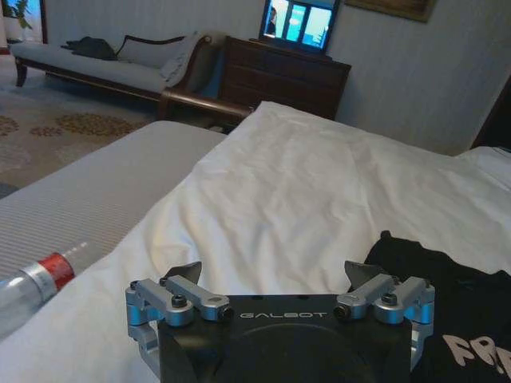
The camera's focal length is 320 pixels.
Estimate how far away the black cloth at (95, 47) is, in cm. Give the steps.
True size ≈ 48.6 cm
Opposite edges: (66, 42), (113, 51)
Size in pixels = sqrt((113 - 66)^2 + (51 - 42)^2) = 48 px
Depth = focal length * true size / size in pixels = 320 * 48.6 / 48 = 324.0 cm
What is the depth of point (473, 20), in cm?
285.3
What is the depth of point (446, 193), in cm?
93.1
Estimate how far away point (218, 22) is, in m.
3.144
